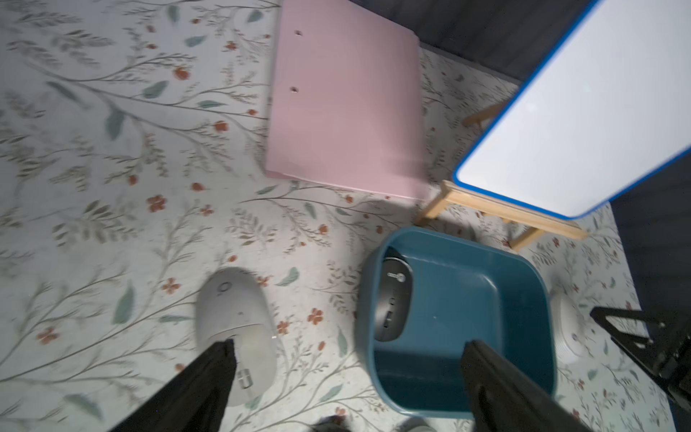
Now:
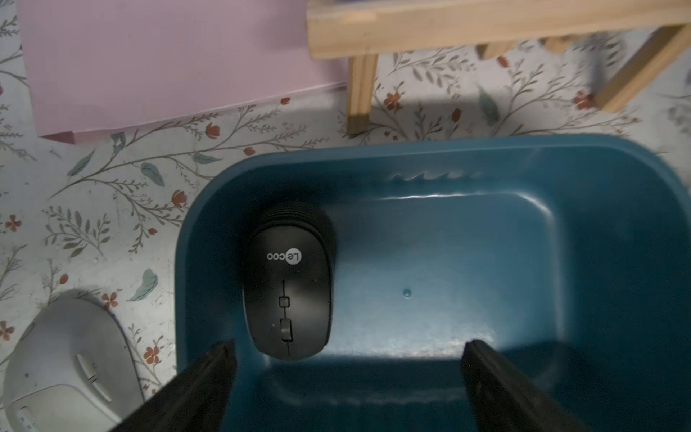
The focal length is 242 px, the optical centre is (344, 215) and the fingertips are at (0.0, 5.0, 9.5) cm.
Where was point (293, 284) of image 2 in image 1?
[398, 293]
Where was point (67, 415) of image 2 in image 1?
[257, 347]
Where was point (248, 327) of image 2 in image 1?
[375, 313]
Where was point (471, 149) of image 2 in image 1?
[478, 247]
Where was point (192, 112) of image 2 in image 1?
[345, 186]
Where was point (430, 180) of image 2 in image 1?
[453, 258]
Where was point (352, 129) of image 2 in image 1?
[418, 223]
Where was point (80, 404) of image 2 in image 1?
[266, 341]
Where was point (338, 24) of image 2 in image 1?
[459, 194]
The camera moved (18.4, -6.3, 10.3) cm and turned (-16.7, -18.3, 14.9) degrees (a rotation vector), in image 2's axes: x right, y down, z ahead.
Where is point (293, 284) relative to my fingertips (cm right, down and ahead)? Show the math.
Same point in image 1: (398, 293)
Lens distortion: small
Without the rotation = (398, 293) rotated by (16.7, 18.3, -14.9) degrees = (495, 197)
Disparity in x = 495 - 293 = 202 px
Pixels from centre = 495 - 344 = 151 px
Depth = (focal length * move right - pixels from centre * move ahead) / disparity = (242 * 18.4 - 151 * 10.3) / 202 = (4452.8 - 1555.3) / 202 = 2897.5 / 202 = 14.3 cm
Right of the camera ≈ -3.0 cm
Down from the camera ≈ 3.8 cm
Offset = (right, down, depth) - fingertips = (-3.0, 3.8, 14.3) - (0.0, 5.0, 9.5) = (-3.0, -1.2, 4.8) cm
Would closing now pinch that exact spot? no
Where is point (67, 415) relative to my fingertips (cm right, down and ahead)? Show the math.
Same point in image 1: (257, 347)
Lens distortion: small
Without the rotation = (257, 347) rotated by (16.7, 18.3, -14.9) degrees = (365, 269)
Disparity in x = 365 - 67 = 298 px
Pixels from centre = 365 - 344 = 21 px
Depth = (focal length * move right - pixels from centre * move ahead) / disparity = (242 * 18.4 - 21 * 10.3) / 298 = (4452.8 - 216.3) / 298 = 4236.5 / 298 = 14.2 cm
Right of the camera ≈ -16.3 cm
Down from the camera ≈ 11.0 cm
Offset = (right, down, depth) - fingertips = (-16.3, 11.0, 14.2) - (0.0, 5.0, 9.5) = (-16.3, 6.0, 4.7) cm
Would closing now pinch that exact spot? no
